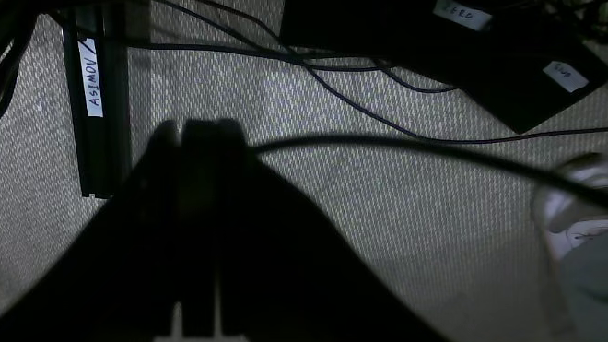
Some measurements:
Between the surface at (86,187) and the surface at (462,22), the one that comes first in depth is the surface at (462,22).
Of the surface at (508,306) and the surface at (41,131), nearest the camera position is the surface at (41,131).
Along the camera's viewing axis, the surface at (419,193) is 0.816 m out.
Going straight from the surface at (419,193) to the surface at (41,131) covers 0.583 m.
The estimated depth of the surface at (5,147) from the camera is 0.718 m.
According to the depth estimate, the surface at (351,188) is 0.806 m from the camera.
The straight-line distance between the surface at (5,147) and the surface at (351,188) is 0.536 m.
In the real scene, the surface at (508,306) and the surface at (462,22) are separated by 0.593 m, point to point.
